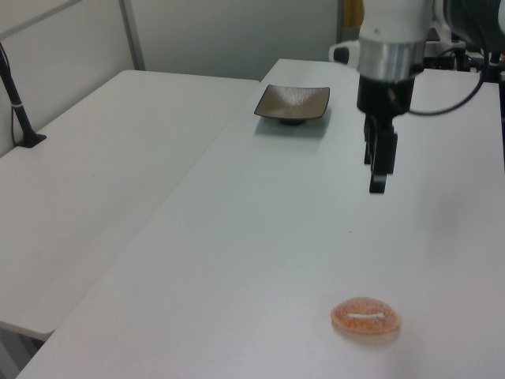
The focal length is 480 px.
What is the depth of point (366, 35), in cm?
62.7
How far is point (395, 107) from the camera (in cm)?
66.0
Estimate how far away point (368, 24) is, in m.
0.624
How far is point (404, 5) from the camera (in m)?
0.584
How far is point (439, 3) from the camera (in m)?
0.603
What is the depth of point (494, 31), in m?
0.540
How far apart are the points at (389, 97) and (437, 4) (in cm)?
12.7
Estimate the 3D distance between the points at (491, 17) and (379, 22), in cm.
13.1
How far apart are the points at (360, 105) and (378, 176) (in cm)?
10.5
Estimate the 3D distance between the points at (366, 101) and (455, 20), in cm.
15.0
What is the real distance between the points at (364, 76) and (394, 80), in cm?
5.4
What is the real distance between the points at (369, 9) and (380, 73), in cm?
8.0
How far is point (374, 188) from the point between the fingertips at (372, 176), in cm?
5.8
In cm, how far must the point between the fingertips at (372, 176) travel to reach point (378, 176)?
6.5
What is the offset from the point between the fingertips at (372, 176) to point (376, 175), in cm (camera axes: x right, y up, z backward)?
-1.0, -0.1, 6.5
